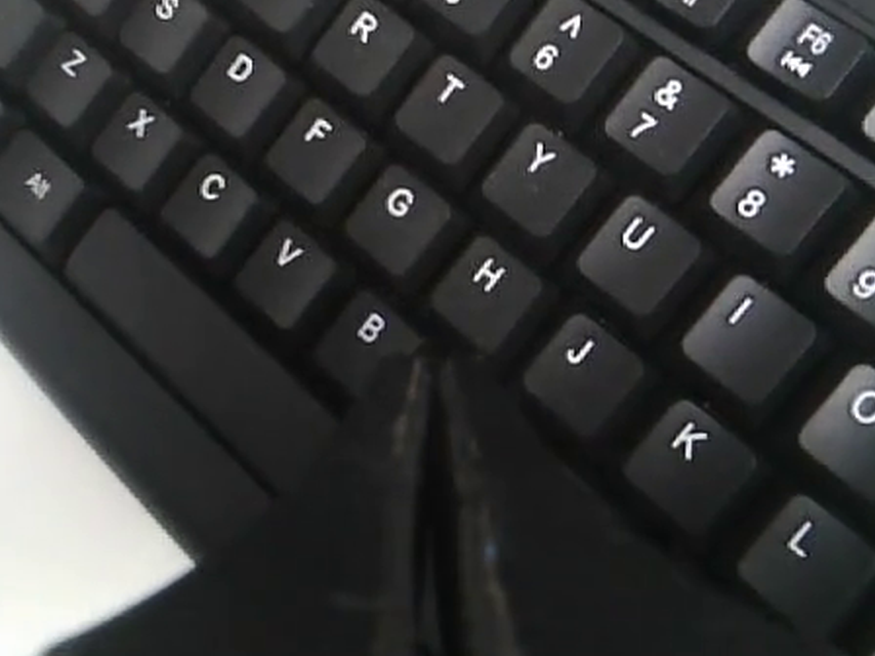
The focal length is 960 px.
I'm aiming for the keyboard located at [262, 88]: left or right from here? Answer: left
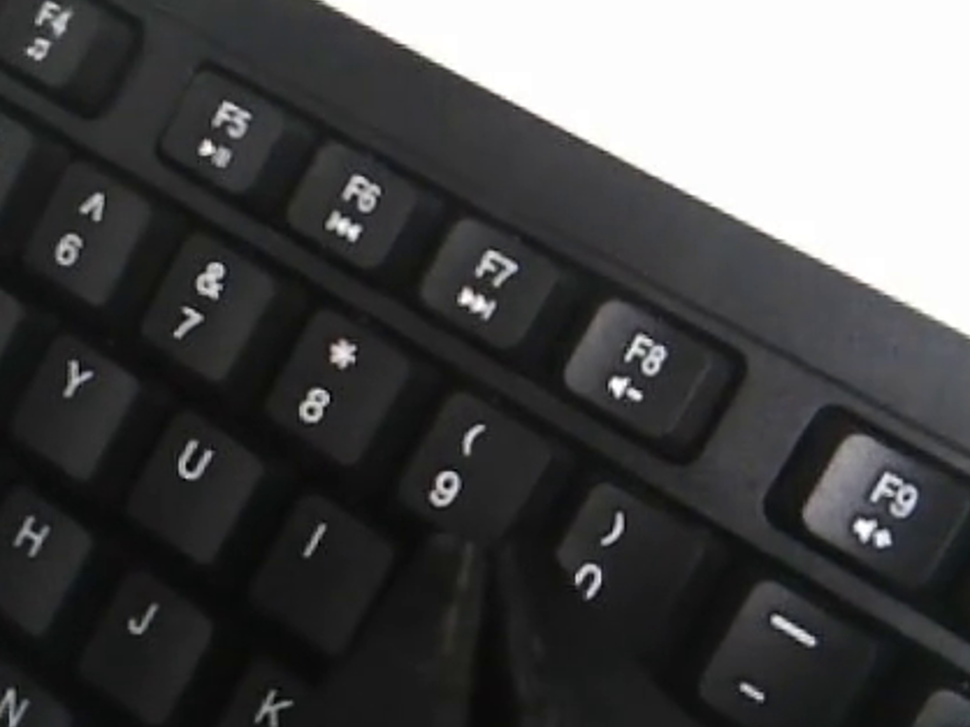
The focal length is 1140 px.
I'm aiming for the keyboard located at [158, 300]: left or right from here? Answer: left
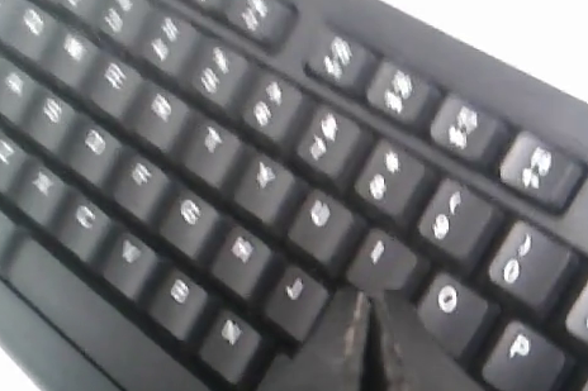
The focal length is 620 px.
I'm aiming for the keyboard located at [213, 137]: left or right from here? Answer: left
